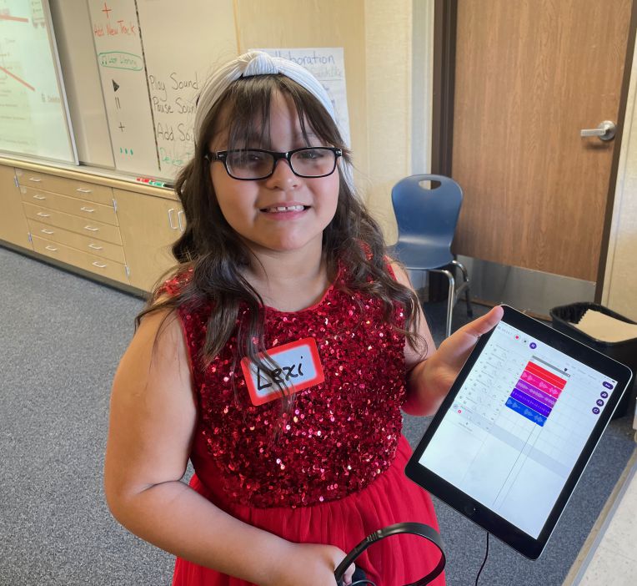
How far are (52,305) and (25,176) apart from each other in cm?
116

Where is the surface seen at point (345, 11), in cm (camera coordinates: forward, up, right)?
(283, 136, 13)

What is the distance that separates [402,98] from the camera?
3.04 metres

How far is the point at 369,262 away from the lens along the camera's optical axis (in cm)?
95

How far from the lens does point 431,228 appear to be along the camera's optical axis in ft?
9.91

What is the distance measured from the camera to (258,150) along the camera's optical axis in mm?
736

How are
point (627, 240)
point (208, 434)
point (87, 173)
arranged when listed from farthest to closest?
point (87, 173), point (627, 240), point (208, 434)

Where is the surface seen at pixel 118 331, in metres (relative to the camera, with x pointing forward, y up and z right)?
(3.29, -0.22, -1.12)

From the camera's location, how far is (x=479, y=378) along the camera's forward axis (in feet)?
2.39

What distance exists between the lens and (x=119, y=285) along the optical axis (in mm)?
3908

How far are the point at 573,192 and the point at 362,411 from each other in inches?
91.8

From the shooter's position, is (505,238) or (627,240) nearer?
(627,240)

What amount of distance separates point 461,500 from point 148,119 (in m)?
3.06

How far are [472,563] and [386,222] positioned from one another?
1.97 metres

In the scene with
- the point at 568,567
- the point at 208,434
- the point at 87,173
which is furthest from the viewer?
the point at 87,173

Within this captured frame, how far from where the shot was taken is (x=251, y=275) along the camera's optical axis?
0.85m

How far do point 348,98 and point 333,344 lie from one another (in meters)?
2.42

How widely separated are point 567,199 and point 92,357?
2493 mm

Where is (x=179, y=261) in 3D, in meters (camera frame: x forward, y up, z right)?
(0.95, 0.05, -0.23)

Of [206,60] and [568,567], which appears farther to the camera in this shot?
[206,60]

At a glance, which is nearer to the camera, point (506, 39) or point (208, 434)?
point (208, 434)

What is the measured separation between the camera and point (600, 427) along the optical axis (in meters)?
0.68

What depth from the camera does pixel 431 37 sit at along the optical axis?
2990mm
